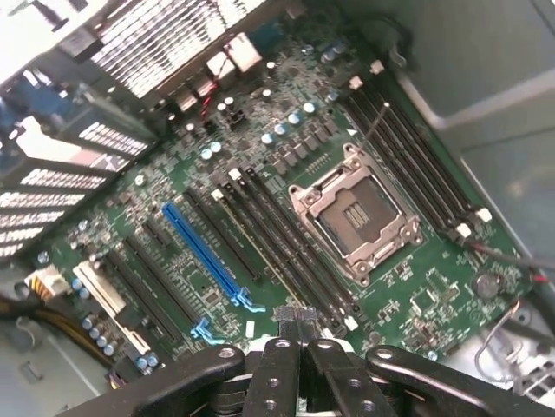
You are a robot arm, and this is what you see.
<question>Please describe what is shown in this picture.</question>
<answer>The picture shows the inside of a computer case with a circuit board mounted in it, and a black gripper at the bottom edge of the view.</answer>
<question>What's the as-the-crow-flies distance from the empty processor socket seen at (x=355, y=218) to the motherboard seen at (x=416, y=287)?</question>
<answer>0.079 m</answer>
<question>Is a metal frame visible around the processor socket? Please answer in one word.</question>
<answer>Yes</answer>
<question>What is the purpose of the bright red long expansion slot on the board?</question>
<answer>The brightly coloured long slot is blue, not red.</answer>
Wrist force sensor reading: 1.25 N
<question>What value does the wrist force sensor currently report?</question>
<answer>The wrist force sensor reports 1.25 N.</answer>
